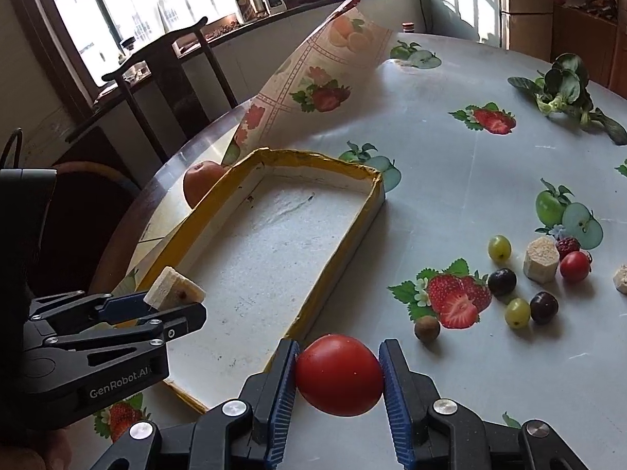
**Question:** will need to grip the red tomato, how wide is it
Use centimetres. Answer in JSON.
**Answer:** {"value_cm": 2.9}

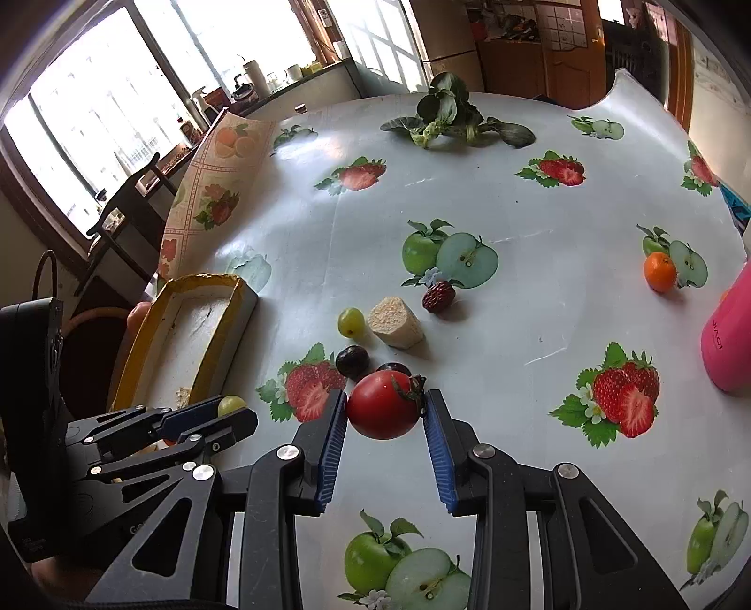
**Question:** will need to grip the red cherry tomato, how wide is it
Use centimetres. Answer in JSON.
**Answer:** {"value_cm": 3.1}

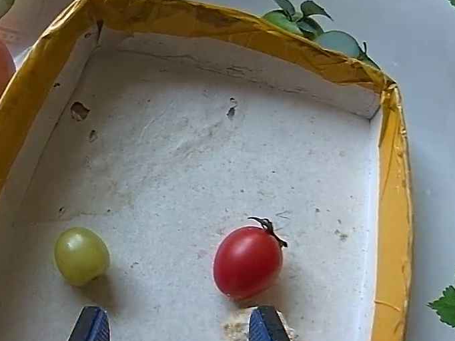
**Question:** will need to grip the green grape, how wide is it
Use centimetres. Answer in JSON.
**Answer:** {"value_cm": 2.4}

